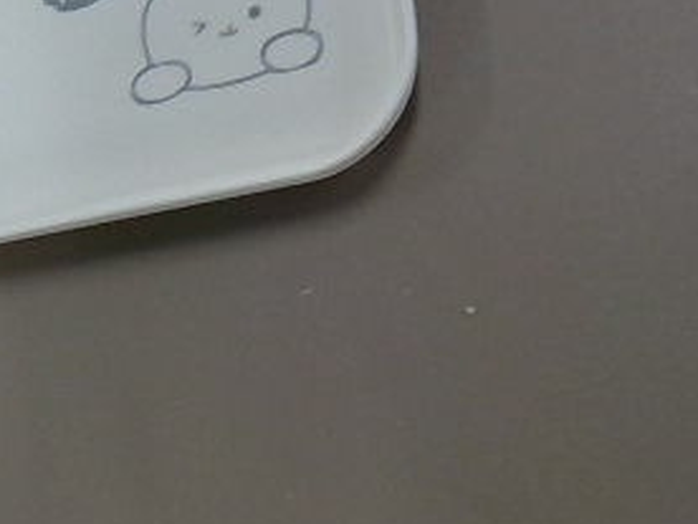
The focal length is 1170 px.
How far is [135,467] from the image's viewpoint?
0.329 m

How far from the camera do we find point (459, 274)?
311mm

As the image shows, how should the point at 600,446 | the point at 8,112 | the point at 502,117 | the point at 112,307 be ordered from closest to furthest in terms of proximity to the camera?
the point at 600,446 < the point at 502,117 < the point at 112,307 < the point at 8,112

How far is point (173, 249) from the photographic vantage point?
33.9 centimetres

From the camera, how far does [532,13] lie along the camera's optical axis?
319 millimetres

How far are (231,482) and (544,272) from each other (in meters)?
0.103

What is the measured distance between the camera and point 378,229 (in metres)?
0.320

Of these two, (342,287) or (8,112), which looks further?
(8,112)

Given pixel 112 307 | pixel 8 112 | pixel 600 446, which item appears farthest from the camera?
pixel 8 112

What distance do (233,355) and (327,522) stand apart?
5.4cm

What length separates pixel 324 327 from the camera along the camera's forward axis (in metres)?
0.320

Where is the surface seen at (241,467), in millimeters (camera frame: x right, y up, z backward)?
(-30, -57, -319)

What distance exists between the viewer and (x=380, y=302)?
31.6 cm

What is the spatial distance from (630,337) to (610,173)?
0.141 feet

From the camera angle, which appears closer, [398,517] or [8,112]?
[398,517]

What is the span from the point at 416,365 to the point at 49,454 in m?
0.113

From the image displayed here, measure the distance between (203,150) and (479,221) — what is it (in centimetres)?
8.4

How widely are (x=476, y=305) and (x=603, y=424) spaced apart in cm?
4.5

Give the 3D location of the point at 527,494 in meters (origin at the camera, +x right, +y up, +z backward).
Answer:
(0.045, -0.059, -0.294)

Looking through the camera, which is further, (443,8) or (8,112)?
(8,112)

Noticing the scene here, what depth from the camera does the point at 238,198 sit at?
335 mm

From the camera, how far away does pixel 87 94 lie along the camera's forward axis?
356mm

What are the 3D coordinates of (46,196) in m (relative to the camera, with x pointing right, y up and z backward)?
(-0.090, 0.019, -0.351)
